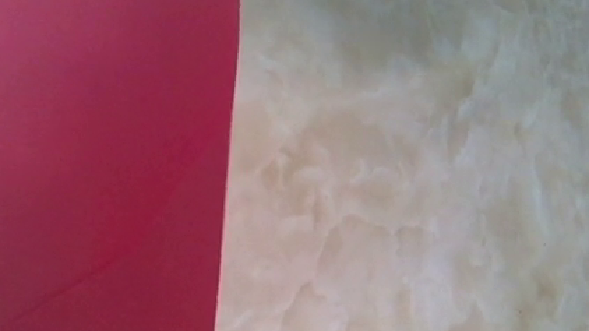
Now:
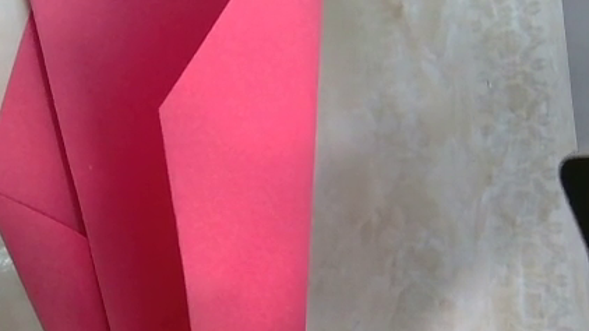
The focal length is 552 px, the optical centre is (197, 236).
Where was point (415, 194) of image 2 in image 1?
[345, 124]
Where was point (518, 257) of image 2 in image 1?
[529, 166]
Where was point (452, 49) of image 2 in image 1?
out of view
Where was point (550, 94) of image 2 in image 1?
out of view
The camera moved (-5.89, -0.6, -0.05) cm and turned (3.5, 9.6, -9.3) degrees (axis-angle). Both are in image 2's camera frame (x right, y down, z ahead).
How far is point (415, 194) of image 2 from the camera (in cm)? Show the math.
Match in image 1: (345, 124)
Lens distortion: small
Corrected for the turn = (345, 124) rotated by (-3.5, -9.6, 9.3) degrees = (261, 179)
Shift in x = 261 - 415 = -154 px
Pixels from centre = 261 - 197 = 64 px
Depth = (focal length * move right - pixels from centre * move ahead) / shift = (552 * (-5.89) - 64 * (-0.05)) / (-154) = (-3251.28 - (-3.2)) / (-154) = -3248.08 / (-154) = 21.1 cm
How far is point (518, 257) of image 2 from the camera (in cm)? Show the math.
Match in image 1: (529, 166)
Lens distortion: small
Corrected for the turn = (529, 166) rotated by (-3.5, -9.6, 9.3) degrees = (417, 247)
Shift in x = 417 - 518 = -101 px
Pixels from centre = 417 - 197 = 220 px
Depth = (focal length * move right - pixels from centre * move ahead) / shift = (552 * (-5.89) - 220 * (-0.05)) / (-101) = (-3251.28 - (-11)) / (-101) = -3240.28 / (-101) = 32.1 cm
